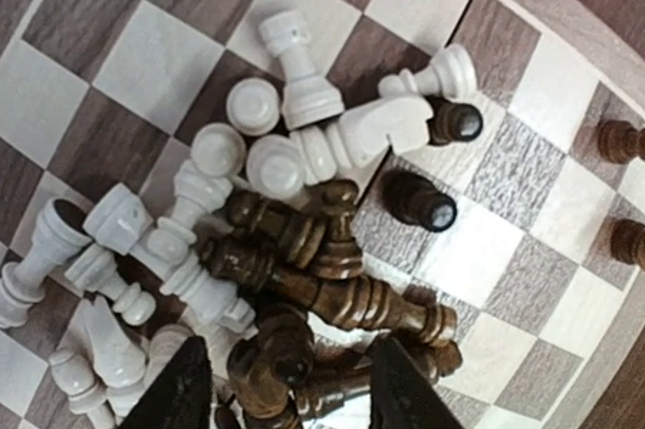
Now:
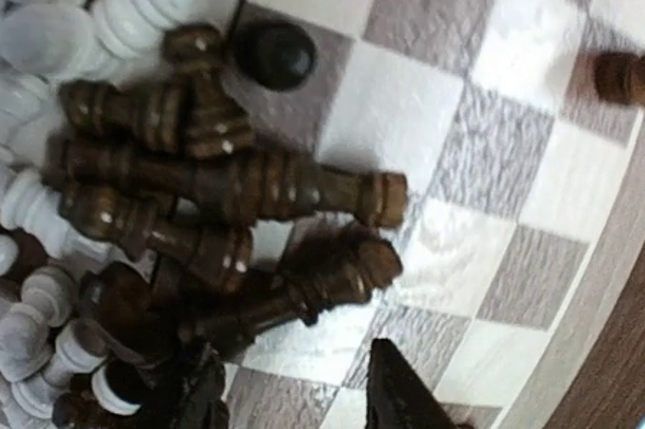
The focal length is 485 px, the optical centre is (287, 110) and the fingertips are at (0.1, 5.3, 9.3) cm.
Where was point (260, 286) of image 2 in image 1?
[351, 364]
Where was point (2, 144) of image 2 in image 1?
[189, 228]
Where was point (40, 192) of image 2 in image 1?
[202, 272]
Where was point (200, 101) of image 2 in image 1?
[334, 236]
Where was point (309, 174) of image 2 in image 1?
[397, 302]
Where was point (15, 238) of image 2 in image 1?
[156, 298]
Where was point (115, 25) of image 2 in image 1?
[312, 159]
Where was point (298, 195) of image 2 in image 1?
[387, 314]
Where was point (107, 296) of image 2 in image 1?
[256, 361]
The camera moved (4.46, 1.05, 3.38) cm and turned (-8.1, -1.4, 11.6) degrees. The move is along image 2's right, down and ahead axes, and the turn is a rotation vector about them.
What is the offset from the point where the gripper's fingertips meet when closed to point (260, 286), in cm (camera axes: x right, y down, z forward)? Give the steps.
In image 1: (351, 364)
Lens distortion: too large to triangulate
Estimated depth ~ 11.4 cm
Right of the camera ~ -0.7 cm
Down from the camera ~ 4.3 cm
Offset = (right, down, depth) - fingertips = (-0.7, 4.3, 11.4) - (0.1, 5.3, 9.3) = (-0.8, -1.0, 2.1) cm
Is that point where the fingertips would close? no
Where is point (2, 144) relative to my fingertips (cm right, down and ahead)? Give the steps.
In image 1: (189, 228)
Lens distortion: too large to triangulate
Estimated depth ~ 9.4 cm
Right of the camera ~ -6.3 cm
Down from the camera ~ 0.8 cm
Offset = (right, down, depth) - fingertips = (-6.3, 0.8, 9.4) - (0.1, 5.3, 9.3) = (-6.4, -4.5, 0.1) cm
Is that point where the fingertips would close? no
